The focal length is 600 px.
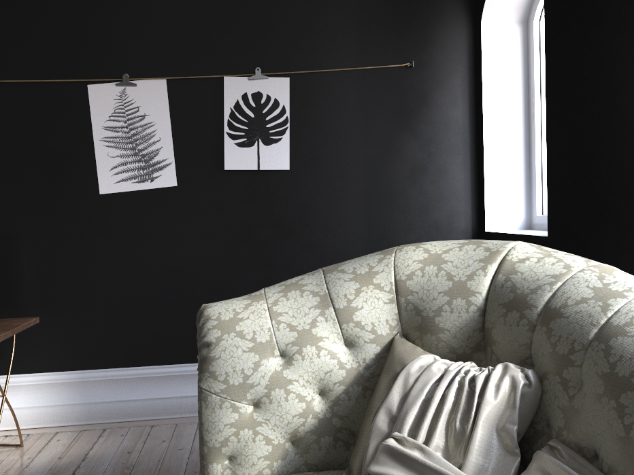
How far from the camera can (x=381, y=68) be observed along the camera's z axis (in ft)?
12.5

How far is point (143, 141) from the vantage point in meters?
3.69

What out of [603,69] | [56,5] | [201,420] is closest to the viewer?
[201,420]

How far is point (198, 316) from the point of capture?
211 cm

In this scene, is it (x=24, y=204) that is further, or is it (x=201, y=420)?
(x=24, y=204)

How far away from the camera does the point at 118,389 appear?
3.72 m

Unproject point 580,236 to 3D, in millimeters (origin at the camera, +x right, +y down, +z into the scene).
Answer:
(1188, -3, 2708)

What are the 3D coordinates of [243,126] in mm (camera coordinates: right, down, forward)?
(-451, -683, 3731)

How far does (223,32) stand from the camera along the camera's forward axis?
371cm

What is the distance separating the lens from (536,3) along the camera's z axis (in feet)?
12.0

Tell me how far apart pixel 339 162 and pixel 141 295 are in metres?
1.48

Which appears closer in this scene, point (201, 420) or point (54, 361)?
point (201, 420)

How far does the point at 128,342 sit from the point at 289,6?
2.31 meters

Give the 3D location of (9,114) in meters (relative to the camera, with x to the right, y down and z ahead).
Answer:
(-1.82, -0.73, 3.61)

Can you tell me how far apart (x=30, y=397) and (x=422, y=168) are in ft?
9.22

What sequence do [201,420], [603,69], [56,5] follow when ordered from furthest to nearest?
1. [56,5]
2. [603,69]
3. [201,420]

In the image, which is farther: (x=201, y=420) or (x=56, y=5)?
(x=56, y=5)

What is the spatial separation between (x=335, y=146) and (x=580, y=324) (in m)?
2.51

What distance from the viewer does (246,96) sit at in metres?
3.73

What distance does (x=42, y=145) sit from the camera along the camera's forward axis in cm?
363

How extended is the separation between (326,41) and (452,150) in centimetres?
105

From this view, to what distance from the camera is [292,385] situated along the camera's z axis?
6.34 feet

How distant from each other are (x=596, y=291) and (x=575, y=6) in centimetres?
168
